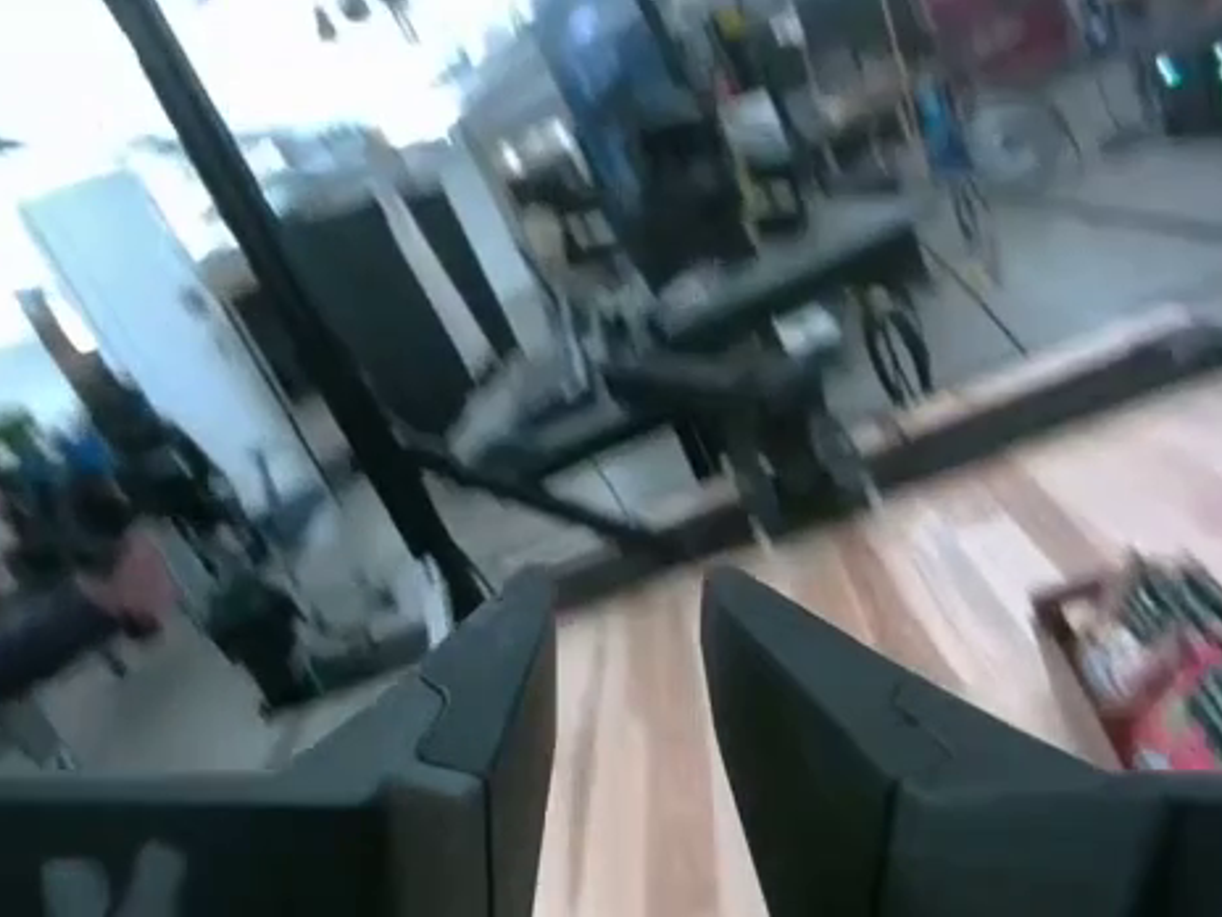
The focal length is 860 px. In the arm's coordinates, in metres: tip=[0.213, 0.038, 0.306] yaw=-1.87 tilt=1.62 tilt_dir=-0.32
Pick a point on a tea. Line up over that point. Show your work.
Tea: at (1196, 678)
Where the gripper would land: below the image
Gap right in the image ≈ 0.193 m
Gap up in the image ≈ 0.232 m
Image right, in the arm's axes = (cos(yaw), sin(yaw)) = (cos(-1.87), sin(-1.87)) = (-0.295, -0.956)
Image up, in the arm's axes = (-sin(yaw), cos(yaw)) = (0.956, -0.295)
Move = gap right × image right + gap up × image up = 0.193 × (-0.295, -0.956) + 0.232 × (0.956, -0.295) = (0.165, -0.253) m
New position = tip + move = (0.213, 0.038) + (0.165, -0.253) = (0.378, -0.215) m
Distance to move = √(0.165² + (-0.253)²) = 0.302 m
Lined up before moving (within 0.02 m)? 0.302 ≥ 0.02, so no
